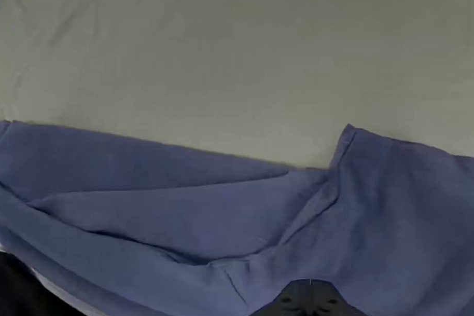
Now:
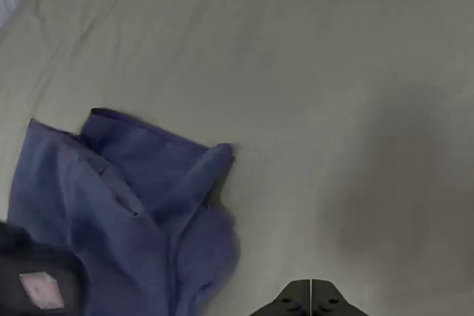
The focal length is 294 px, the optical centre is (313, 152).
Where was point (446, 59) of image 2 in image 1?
[404, 60]
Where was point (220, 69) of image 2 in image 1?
[190, 63]
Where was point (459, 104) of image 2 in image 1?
[414, 100]
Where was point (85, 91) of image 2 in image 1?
[59, 82]
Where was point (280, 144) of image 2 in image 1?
[242, 134]
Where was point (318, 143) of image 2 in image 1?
[277, 134]
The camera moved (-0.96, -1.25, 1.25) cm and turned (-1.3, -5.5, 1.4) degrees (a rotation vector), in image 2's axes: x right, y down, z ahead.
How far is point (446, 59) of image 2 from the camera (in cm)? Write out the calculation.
Same point in image 1: (404, 60)
Lens distortion: too large to triangulate
Estimated depth ≈ 22.7 cm
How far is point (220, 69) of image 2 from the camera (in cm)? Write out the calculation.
Same point in image 1: (190, 63)
Lens distortion: too large to triangulate
Estimated depth ≈ 26.0 cm
